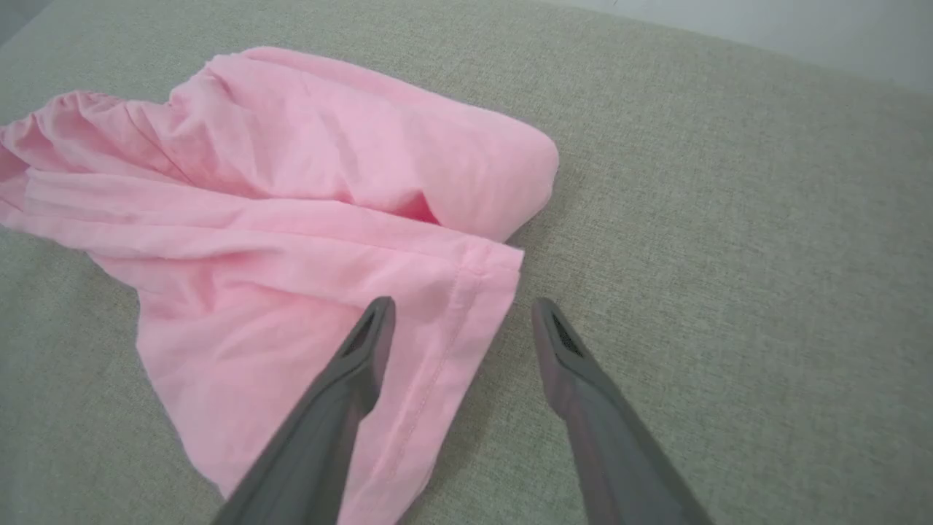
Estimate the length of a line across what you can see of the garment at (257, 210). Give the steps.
True size: about 20.3 cm
Opposite edges: (181, 440), (310, 55)
Size in the image = sqrt((310 - 181)^2 + (440 - 55)^2) = 406 px
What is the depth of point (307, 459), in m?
0.06
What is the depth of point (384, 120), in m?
0.16
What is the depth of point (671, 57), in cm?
22.6
